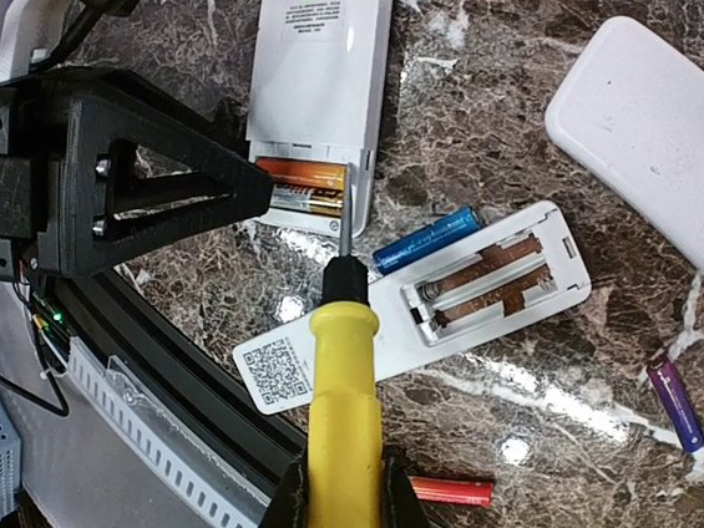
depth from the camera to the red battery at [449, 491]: 16 centimeters
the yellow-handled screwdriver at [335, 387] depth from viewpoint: 9 centimeters
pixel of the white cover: [673, 140]
